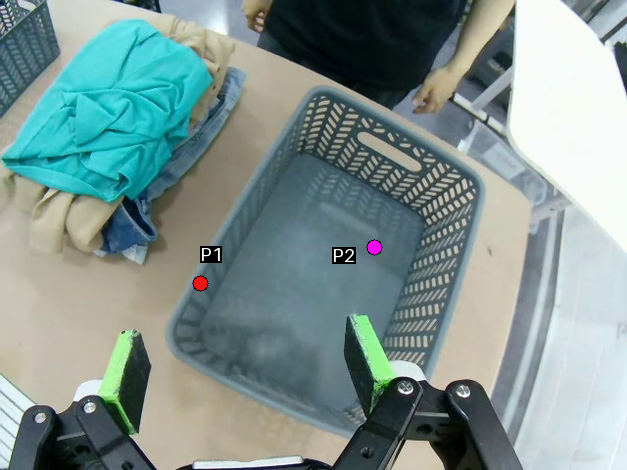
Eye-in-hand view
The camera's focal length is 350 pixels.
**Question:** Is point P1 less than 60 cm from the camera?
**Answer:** Yep

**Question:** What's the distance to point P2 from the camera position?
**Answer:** Somewhere near 44.7 cm.

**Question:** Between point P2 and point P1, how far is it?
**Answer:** Looks like 23.8 cm.

